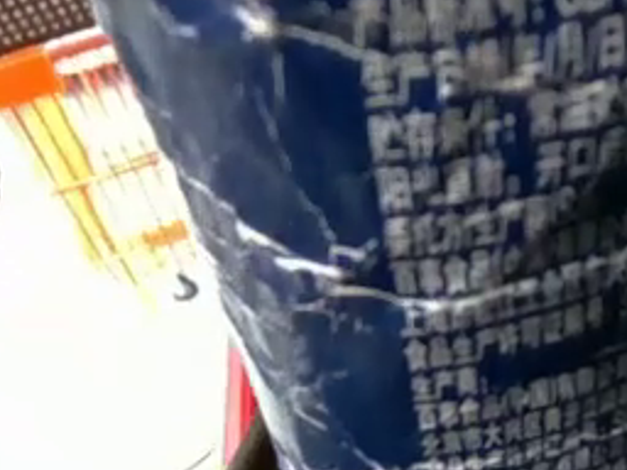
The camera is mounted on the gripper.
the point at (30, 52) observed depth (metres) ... 0.76
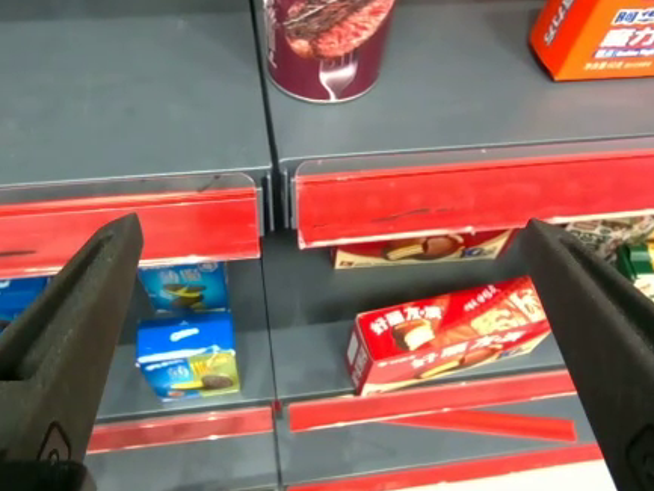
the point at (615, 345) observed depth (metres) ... 0.09
